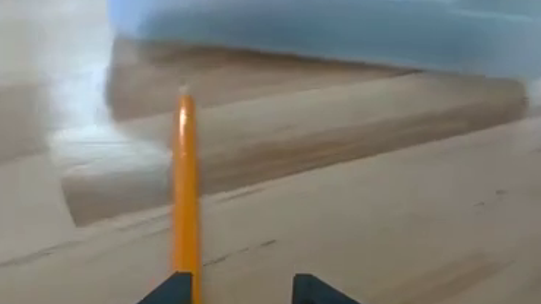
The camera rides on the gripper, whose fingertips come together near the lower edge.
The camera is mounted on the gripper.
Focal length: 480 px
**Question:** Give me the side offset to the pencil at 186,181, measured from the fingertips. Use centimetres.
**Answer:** left: 1.6 centimetres

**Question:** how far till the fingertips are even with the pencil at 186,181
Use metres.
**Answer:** 0.047 metres

